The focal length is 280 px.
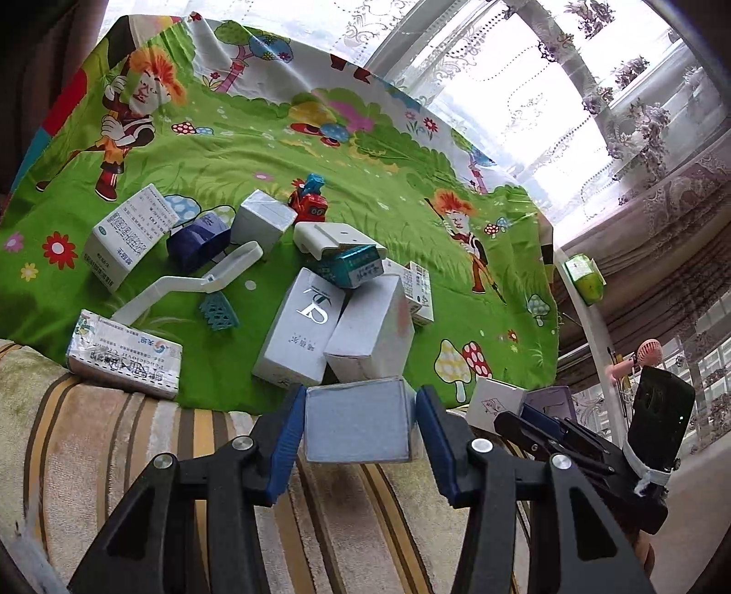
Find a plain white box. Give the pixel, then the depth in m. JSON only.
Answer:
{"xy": [357, 426], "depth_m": 0.100}

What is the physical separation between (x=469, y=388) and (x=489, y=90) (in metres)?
0.684

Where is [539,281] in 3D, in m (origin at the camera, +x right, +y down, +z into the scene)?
(0.368, -0.038, 0.516)

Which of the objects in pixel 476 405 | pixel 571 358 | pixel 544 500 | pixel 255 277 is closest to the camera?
pixel 544 500

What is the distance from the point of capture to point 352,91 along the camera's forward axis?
46.0 cm

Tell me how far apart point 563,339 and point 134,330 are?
1.558 meters

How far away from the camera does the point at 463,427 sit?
0.284 ft

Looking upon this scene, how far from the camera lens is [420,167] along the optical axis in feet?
1.765

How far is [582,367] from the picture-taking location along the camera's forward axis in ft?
3.961

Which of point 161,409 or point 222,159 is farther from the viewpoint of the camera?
point 222,159

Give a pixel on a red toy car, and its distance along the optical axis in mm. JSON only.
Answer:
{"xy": [311, 204], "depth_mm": 269}

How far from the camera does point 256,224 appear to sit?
0.700ft

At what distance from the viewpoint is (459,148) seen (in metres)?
0.615

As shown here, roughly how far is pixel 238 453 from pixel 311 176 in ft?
0.914

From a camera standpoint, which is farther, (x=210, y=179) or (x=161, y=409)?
(x=210, y=179)

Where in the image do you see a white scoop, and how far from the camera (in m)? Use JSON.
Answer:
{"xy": [182, 284], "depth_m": 0.157}

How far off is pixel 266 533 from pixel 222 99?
1.654ft

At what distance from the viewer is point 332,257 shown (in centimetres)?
21.2

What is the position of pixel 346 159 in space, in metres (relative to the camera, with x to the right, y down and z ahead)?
(-0.030, -0.235, 0.440)

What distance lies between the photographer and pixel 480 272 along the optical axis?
484 mm
